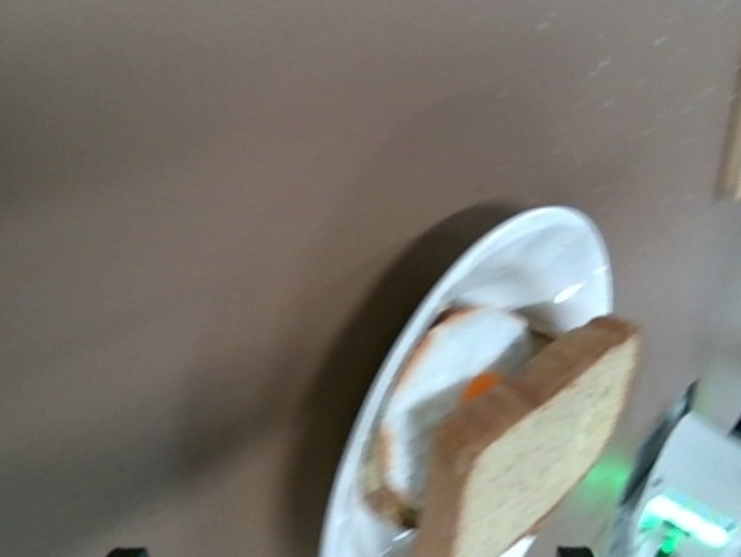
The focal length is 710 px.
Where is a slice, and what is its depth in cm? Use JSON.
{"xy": [511, 451], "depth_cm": 27.3}
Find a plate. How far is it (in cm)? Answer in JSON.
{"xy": [541, 265], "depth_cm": 33.4}
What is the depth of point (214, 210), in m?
0.205
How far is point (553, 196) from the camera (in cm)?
37.6
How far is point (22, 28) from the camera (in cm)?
15.1
